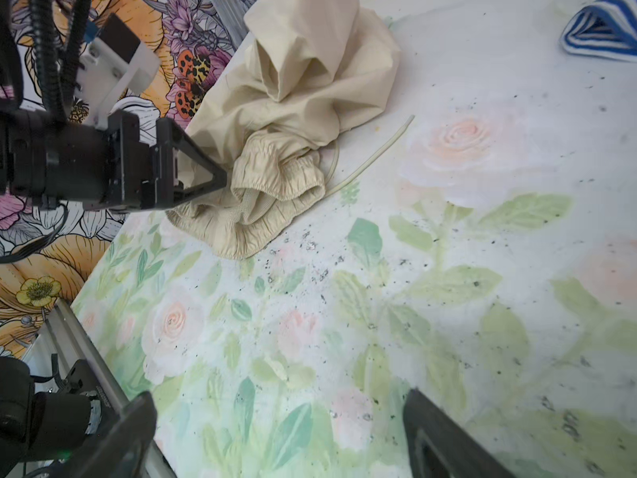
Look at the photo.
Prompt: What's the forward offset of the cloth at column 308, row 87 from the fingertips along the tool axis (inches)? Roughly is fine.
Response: 10 in

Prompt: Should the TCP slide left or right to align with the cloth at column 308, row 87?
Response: right

